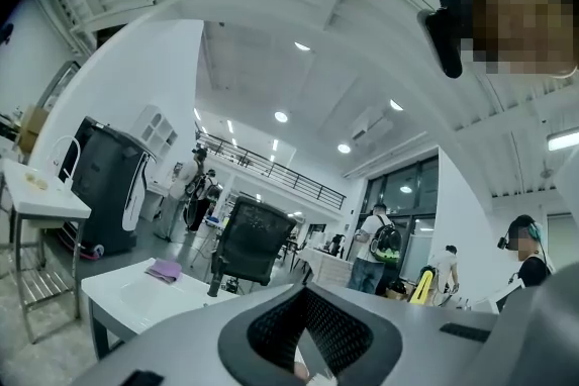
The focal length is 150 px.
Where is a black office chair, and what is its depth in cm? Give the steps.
Pixel: (254, 243)
Edges: (219, 241), (273, 265)
Size in pixels = √((273 - 219)² + (265 - 241)²) = 59 px
Physical size ≈ 46.5 cm
Distance = focal length · physical size / size in pixels = 150 · 46.5 / 59 = 118.2 cm
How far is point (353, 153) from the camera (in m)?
5.893
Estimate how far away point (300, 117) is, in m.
5.123
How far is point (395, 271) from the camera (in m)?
3.148
